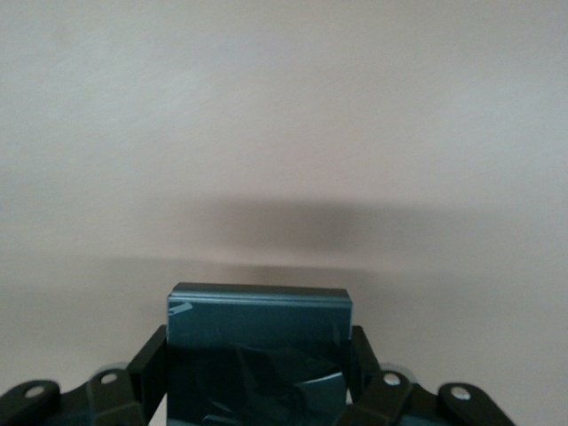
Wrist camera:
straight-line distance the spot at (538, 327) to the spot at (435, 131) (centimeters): 16.5
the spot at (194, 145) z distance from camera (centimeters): 20.2
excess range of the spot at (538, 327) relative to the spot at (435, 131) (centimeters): 3.2
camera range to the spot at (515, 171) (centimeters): 22.5
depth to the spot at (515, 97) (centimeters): 21.7
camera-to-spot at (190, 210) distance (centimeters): 20.8
